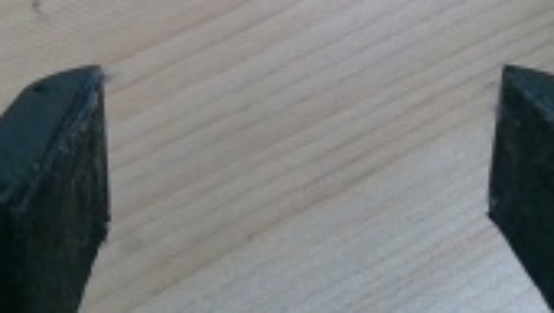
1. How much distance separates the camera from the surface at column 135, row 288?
17 centimetres
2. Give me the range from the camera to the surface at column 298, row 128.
19 centimetres
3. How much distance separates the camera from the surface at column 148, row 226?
18 centimetres
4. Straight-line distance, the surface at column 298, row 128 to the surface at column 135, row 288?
6 centimetres
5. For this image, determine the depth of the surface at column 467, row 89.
20 centimetres
